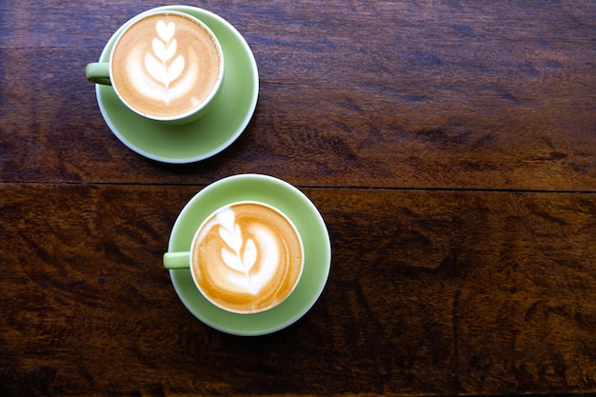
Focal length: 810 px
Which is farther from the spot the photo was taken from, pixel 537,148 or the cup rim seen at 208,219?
pixel 537,148

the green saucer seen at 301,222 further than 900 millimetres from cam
no

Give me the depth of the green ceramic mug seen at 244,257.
about 702 millimetres

